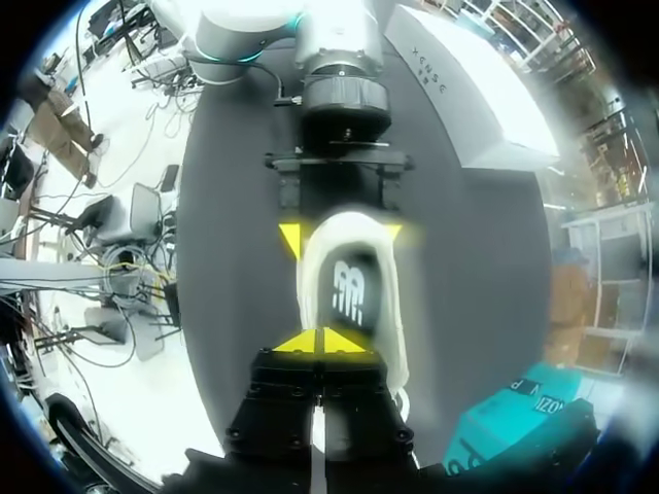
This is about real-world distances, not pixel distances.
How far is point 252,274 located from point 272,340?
78 mm

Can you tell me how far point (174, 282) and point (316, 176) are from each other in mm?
897

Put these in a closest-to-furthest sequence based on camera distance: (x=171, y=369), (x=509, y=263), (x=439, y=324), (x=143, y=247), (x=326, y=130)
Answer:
(x=326, y=130) → (x=439, y=324) → (x=509, y=263) → (x=143, y=247) → (x=171, y=369)

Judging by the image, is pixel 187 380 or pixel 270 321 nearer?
pixel 270 321

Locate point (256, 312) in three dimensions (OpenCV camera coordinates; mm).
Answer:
(-73, 71, 227)

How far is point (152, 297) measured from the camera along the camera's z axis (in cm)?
77.6

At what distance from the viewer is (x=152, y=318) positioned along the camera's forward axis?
0.714 metres

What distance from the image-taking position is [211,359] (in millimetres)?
216

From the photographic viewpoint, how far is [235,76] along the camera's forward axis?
21.9 cm

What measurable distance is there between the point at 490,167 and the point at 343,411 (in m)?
0.403

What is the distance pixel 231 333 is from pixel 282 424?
0.653 feet

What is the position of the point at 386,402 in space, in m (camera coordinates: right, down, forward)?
(0.023, 0.056, 0.062)

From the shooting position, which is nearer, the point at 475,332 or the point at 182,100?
the point at 475,332

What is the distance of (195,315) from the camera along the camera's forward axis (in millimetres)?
220

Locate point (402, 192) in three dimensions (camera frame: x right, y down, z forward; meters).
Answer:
(0.101, -0.070, 0.256)

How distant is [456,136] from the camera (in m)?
0.260

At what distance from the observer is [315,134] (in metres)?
0.161

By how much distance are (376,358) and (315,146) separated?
0.183m

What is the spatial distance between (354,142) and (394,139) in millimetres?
120

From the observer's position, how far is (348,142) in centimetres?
18.2

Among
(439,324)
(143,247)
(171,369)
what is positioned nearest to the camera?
(439,324)

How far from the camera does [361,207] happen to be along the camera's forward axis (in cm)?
24.9

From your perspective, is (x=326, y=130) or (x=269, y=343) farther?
(x=269, y=343)
